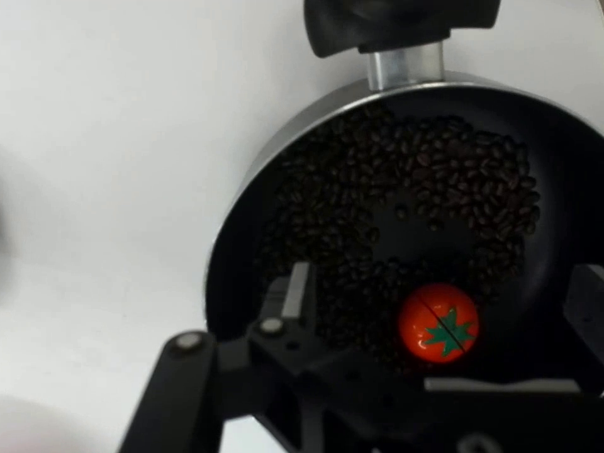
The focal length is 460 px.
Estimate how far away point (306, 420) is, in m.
0.097
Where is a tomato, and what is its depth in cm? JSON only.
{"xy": [438, 323], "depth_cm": 33.3}
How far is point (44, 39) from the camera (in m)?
0.284
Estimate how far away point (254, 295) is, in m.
0.343
